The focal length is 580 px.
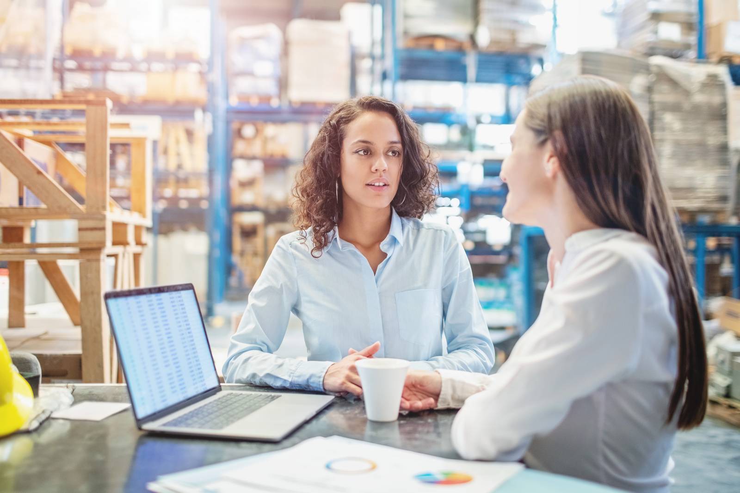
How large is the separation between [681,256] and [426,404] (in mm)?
532

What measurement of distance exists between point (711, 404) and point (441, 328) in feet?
8.63

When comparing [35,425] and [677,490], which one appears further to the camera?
[677,490]

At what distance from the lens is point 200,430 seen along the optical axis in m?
0.99

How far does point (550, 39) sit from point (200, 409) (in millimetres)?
6151

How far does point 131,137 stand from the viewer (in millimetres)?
3207

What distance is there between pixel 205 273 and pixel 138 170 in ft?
13.5

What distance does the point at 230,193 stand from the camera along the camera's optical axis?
25.7 ft

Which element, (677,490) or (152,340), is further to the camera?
(677,490)

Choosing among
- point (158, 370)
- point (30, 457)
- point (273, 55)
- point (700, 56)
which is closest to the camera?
point (30, 457)

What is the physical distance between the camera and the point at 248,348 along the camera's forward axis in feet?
5.11

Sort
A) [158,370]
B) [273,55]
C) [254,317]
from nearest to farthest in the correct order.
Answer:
[158,370] < [254,317] < [273,55]

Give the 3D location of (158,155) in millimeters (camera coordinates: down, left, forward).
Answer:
(-1075, 2502, 6902)

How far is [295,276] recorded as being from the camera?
1.75 m

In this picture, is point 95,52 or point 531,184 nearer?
point 531,184

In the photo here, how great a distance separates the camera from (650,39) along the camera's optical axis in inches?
220

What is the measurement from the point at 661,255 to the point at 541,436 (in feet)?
1.08

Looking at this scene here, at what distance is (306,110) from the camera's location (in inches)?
282

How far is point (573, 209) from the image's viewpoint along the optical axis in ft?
3.10

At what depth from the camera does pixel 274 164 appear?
7750mm

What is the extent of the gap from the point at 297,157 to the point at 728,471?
5772 millimetres

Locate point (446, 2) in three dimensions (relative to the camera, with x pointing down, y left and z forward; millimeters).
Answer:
(-2540, -792, 6078)

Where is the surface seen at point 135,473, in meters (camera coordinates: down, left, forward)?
(0.33, 0.34, 0.84)
